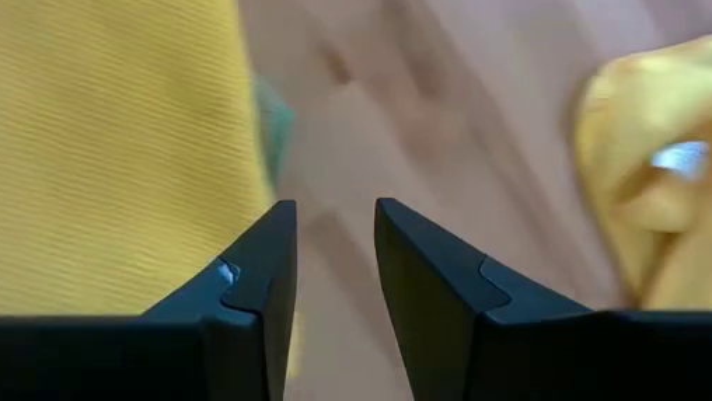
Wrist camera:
Prompt: The yellow towel at (667, 98) is how far from the camera?
Response: Close to 24.4 cm.

Prompt: The yellow towel at (667, 98), left of the hand or right of it?
Response: I'm going with right.

